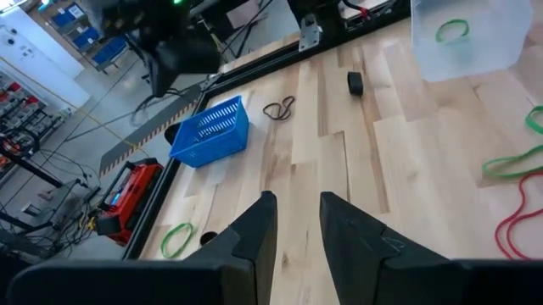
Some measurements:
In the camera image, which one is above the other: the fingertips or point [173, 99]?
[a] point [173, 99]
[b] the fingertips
[a]
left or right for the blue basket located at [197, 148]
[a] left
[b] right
[a]
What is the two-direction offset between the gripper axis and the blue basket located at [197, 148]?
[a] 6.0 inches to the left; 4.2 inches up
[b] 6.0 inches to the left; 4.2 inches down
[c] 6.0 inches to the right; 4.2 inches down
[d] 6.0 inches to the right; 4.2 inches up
[b]
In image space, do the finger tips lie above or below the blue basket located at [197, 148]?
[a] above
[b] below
[b]
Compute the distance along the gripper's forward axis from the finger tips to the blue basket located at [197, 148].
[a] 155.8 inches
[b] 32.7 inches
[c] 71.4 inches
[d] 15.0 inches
[d]
